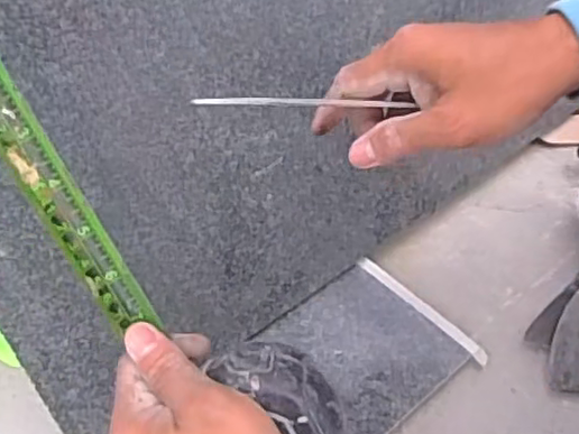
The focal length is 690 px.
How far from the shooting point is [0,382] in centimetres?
53.1

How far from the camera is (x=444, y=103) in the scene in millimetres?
379

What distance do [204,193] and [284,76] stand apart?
9.9 cm

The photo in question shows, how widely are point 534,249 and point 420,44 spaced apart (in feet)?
0.991

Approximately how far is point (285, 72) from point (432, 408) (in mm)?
269

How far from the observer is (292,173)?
1.674 feet

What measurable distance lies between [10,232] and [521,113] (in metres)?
0.291

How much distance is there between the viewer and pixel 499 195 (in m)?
0.656

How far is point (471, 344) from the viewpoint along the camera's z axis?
0.529 m

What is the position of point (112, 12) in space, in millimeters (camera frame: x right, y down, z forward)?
(-104, -118, 405)

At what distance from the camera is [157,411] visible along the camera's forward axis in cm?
30.7

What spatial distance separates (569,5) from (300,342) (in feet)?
0.942

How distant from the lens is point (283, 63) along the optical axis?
484mm

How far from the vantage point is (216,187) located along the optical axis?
0.471m

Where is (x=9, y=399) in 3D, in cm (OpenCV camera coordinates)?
(-21.9, 14.4, 51.6)

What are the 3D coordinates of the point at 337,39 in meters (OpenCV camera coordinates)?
(0.033, -0.125, 0.508)

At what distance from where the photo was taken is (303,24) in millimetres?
488
